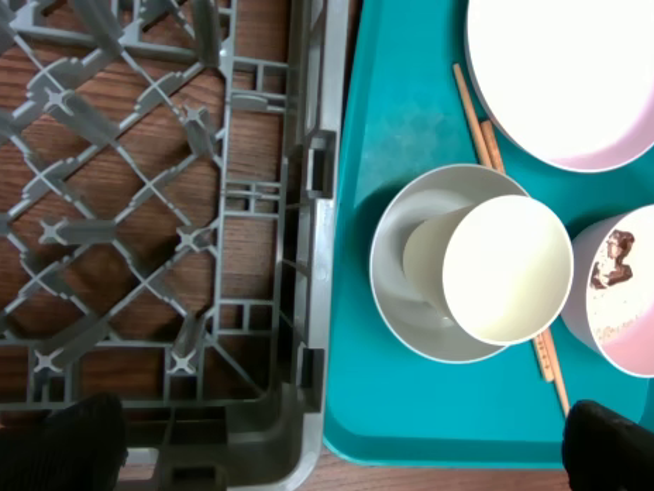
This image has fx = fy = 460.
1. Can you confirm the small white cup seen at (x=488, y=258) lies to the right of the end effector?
Yes.
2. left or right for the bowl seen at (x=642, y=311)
Right.
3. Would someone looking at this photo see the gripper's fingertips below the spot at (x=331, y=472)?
No.
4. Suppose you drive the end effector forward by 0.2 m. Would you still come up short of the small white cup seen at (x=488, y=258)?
No.
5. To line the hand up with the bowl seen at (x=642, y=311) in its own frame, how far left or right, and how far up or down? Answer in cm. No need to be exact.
23 cm right, then 12 cm down.
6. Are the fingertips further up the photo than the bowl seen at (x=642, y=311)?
No.
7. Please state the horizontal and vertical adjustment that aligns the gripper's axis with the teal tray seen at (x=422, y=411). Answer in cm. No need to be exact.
5 cm right, then 17 cm down.
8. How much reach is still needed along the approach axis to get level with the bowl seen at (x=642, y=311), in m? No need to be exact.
Approximately 0.22 m.
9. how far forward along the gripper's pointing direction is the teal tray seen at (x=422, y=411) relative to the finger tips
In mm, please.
Approximately 173 mm.
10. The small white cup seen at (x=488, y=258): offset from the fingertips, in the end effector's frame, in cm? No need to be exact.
7 cm right, then 3 cm down, then 14 cm forward.
